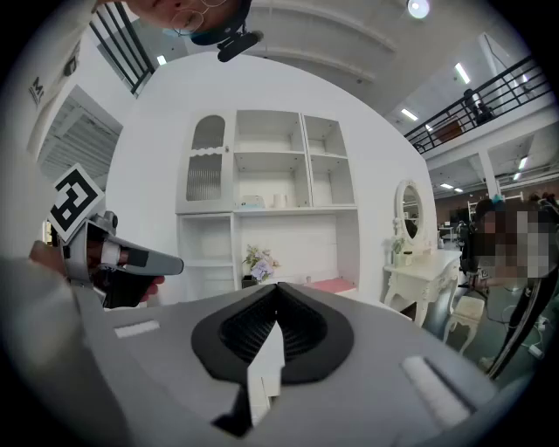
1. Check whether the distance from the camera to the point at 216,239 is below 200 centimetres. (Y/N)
Y.
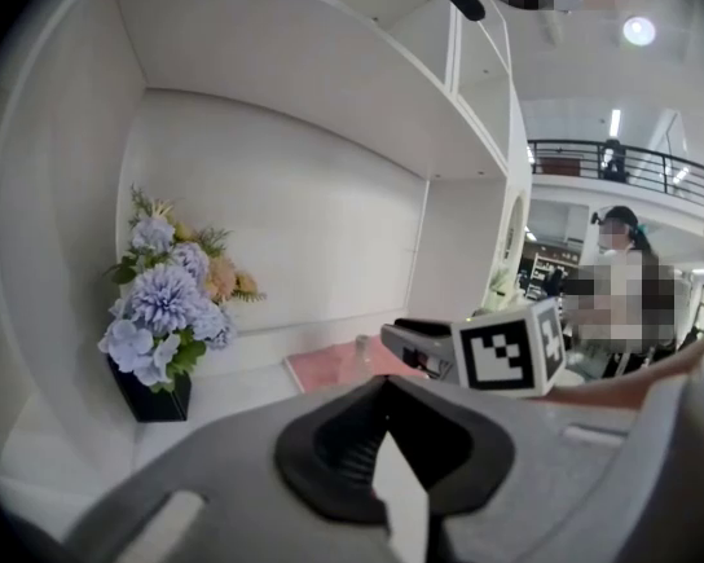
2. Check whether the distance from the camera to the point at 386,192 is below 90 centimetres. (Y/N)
Y.
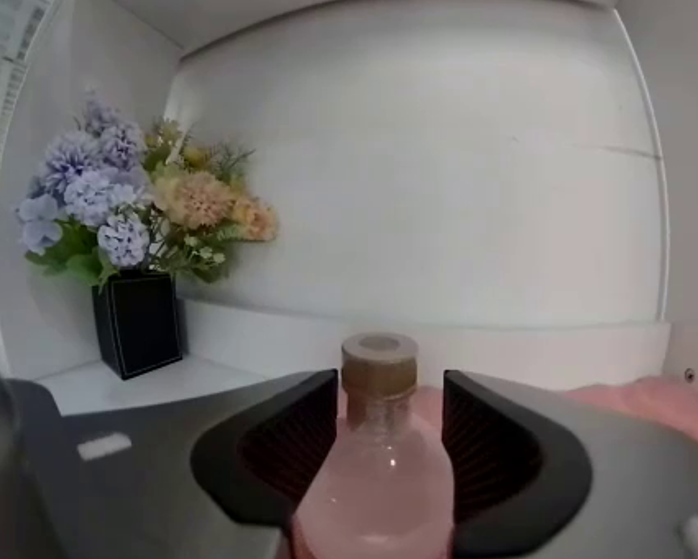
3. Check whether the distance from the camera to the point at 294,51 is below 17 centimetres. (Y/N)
N.
